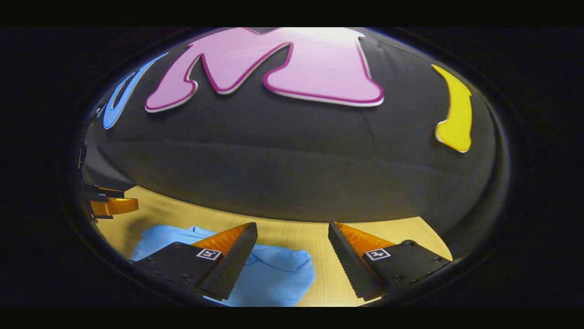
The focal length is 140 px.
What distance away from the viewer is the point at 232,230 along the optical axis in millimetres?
117

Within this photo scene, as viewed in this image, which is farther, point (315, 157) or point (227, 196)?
point (227, 196)

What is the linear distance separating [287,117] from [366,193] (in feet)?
0.722

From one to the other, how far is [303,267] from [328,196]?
171 mm

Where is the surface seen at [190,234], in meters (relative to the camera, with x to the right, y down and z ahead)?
(-0.242, 0.157, 0.220)

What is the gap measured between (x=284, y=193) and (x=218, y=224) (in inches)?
8.23

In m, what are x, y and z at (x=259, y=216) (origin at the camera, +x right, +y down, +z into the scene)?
(-0.080, 0.114, 0.323)

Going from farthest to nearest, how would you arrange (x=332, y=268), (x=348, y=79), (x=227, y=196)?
(x=227, y=196)
(x=332, y=268)
(x=348, y=79)

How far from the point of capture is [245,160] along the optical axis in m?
0.212

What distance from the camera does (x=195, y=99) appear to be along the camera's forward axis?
135 millimetres

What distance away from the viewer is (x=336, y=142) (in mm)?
186

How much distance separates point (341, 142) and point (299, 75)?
122mm

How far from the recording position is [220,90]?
12.9 cm

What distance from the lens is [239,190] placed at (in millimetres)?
260

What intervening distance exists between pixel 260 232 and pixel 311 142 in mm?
254

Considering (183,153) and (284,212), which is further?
(284,212)

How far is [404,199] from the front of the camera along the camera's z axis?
262 millimetres

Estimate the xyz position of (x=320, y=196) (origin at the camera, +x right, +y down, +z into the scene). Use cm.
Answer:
(5.5, 4.5, 25.8)

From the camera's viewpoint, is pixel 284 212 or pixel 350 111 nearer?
pixel 350 111

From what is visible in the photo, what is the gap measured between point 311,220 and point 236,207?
0.185 meters

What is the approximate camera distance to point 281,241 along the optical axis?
10.94 inches

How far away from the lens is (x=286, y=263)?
0.699ft

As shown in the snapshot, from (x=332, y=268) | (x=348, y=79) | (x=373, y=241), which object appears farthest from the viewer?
(x=332, y=268)
